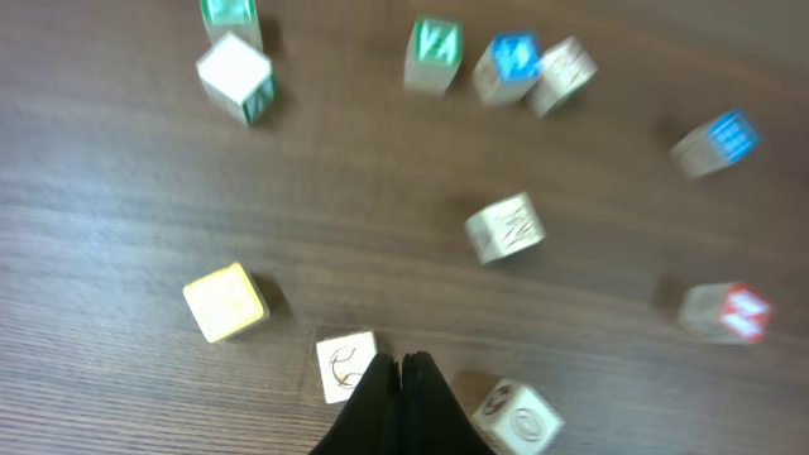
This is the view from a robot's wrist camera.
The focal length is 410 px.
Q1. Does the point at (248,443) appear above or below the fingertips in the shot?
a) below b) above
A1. a

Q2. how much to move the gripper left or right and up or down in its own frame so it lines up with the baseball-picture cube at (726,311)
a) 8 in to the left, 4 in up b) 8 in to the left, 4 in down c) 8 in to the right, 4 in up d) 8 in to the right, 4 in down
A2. d

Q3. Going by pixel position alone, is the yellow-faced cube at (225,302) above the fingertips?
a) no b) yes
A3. b

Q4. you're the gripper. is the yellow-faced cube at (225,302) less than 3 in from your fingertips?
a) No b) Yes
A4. a

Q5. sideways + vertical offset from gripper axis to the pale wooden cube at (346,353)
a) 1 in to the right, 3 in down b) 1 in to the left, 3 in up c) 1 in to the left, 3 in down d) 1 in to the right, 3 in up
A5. c

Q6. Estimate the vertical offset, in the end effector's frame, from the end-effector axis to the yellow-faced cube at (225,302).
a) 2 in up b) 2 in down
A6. b

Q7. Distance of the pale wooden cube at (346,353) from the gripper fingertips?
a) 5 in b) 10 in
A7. a

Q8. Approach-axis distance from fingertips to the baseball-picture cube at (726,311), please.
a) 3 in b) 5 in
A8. b

